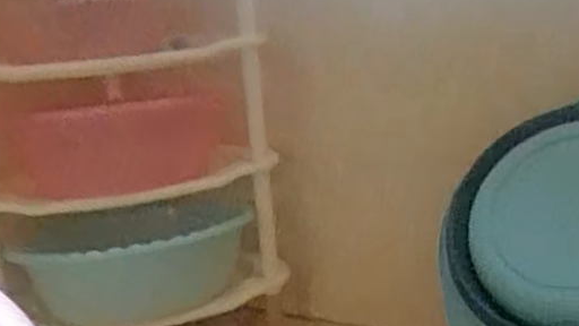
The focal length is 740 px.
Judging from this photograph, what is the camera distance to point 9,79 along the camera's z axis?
1.047 m

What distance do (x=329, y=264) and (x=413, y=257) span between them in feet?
0.520

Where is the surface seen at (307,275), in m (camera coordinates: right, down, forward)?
(0.032, 0.200, 1.333)

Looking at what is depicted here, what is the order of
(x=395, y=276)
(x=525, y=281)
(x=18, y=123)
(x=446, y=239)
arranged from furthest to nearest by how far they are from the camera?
1. (x=395, y=276)
2. (x=18, y=123)
3. (x=446, y=239)
4. (x=525, y=281)

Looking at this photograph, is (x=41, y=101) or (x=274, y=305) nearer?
(x=41, y=101)

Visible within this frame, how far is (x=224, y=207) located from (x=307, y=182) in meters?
0.187

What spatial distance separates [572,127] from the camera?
93.7 centimetres

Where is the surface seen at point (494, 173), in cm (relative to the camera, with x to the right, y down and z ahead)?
(27.2, 1.4, 96.9)

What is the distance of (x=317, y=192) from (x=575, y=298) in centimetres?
57.4

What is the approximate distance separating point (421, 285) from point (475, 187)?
0.995ft

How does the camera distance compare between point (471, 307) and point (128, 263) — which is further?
point (128, 263)

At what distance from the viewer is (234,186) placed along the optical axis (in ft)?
3.826

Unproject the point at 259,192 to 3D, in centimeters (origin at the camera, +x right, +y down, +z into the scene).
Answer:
(-4.6, 4.6, 116.8)

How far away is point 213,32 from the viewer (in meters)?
1.335

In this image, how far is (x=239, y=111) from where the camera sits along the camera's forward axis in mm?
1151

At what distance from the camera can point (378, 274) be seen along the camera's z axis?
1.282 m

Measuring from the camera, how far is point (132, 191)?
112.6 cm

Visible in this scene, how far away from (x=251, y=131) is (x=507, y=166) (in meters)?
0.405

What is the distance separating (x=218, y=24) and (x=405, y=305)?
58.5 centimetres

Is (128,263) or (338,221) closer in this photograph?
(128,263)

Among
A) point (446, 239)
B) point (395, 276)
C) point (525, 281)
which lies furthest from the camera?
point (395, 276)

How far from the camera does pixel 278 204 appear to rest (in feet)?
4.397

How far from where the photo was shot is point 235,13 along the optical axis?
1.239m
